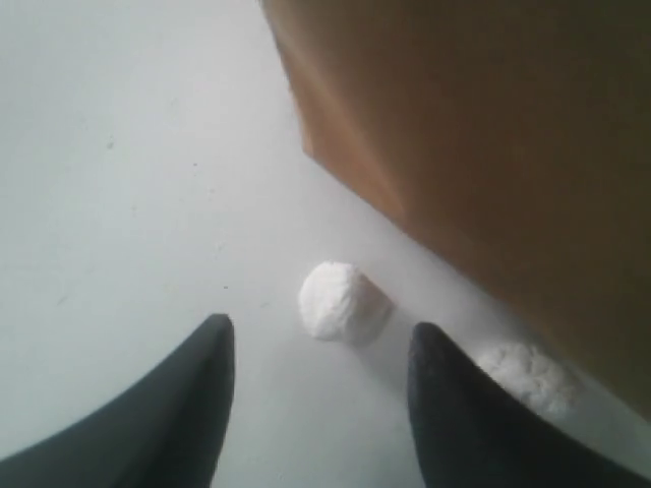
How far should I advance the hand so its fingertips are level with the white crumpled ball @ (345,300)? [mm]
Roughly 10 millimetres.
